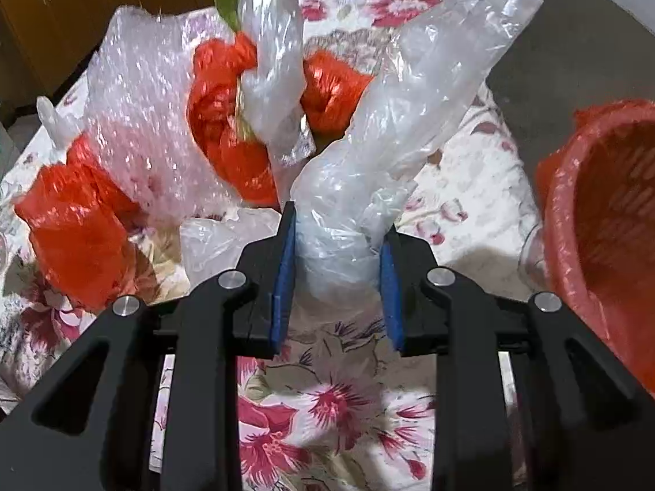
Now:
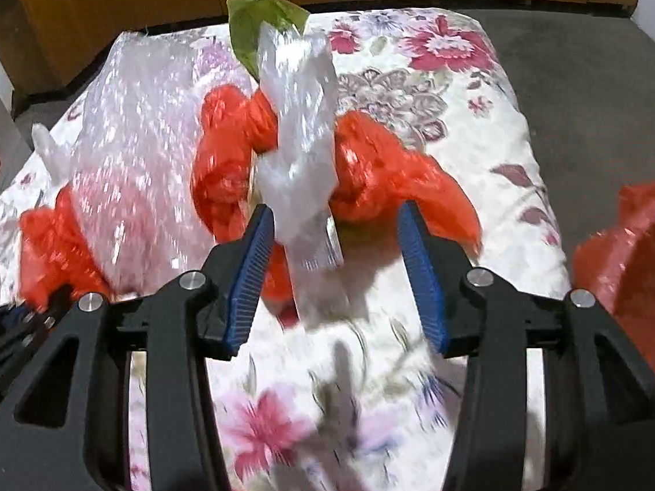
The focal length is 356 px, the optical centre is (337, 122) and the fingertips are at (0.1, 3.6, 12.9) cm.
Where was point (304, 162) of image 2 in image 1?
[278, 68]
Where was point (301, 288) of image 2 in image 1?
[282, 181]
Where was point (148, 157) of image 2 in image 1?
[150, 101]
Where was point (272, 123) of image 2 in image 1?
[252, 52]
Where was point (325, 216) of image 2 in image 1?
[299, 115]
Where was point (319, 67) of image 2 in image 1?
[288, 4]
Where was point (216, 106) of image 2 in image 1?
[205, 53]
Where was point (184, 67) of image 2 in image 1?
[174, 34]
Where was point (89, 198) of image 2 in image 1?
[103, 134]
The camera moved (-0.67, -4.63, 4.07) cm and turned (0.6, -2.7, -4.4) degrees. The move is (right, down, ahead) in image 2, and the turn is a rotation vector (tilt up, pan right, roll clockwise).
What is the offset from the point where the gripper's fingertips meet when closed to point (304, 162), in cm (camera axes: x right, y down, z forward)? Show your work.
In image 1: (278, 68)
Lens distortion: small
Without the rotation = (278, 68) rotated by (-0.6, 2.7, 4.4) degrees = (299, 68)
Shift in y = 68 - 162 = -94 px
Pixels from centre = 68 - 122 = -54 px
Depth = (focal length * move down - pixels from centre * move ahead) / shift = (356 * (-4.63) - (-54) * 4.07) / (-94) = (-1648.28 - (-219.78)) / (-94) = -1428.5 / (-94) = 15.2 cm
Right of the camera = (x - centre x) * depth / focal length = (304 - 337) * 15.2 / 356 = -1.4 cm
Down from the camera = (y - centre y) * depth / focal length = (162 - 122) * 15.2 / 356 = 1.7 cm
From the fingertips = (right, down, depth) - fingertips = (-1.4, 1.7, 15.2) - (0.1, 3.6, 12.9) = (-1.5, -1.9, 2.3) cm
Would the fingertips close on that exact spot? no
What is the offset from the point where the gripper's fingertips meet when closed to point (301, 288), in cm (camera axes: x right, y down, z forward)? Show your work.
In image 1: (282, 181)
Lens distortion: too large to triangulate
Estimated depth ≈ 16.7 cm
Right of the camera ≈ -1.9 cm
Down from the camera ≈ 8.5 cm
From the fingertips = (right, down, depth) - fingertips = (-1.9, 8.5, 16.7) - (0.1, 3.6, 12.9) = (-2.0, 4.9, 3.8) cm
Would the fingertips close on that exact spot? no
